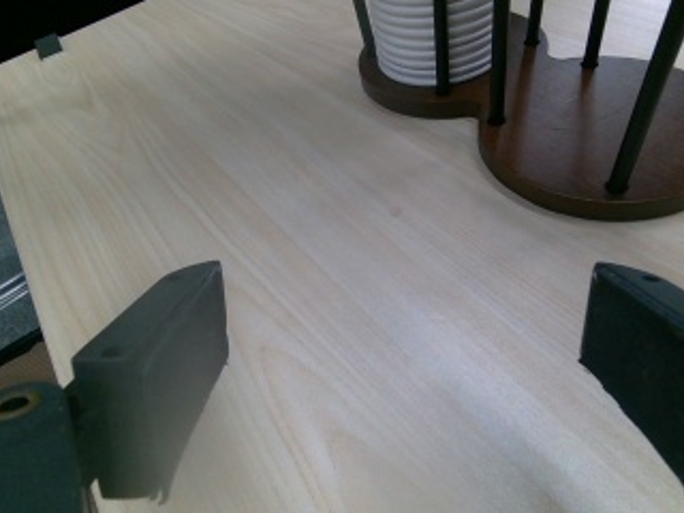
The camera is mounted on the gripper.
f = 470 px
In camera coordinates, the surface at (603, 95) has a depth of 21cm.
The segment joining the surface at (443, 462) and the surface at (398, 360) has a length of 4cm.
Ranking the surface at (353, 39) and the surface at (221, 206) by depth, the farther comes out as the surface at (353, 39).
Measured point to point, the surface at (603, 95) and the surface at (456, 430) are 17cm apart.
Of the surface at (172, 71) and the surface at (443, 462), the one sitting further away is the surface at (172, 71).
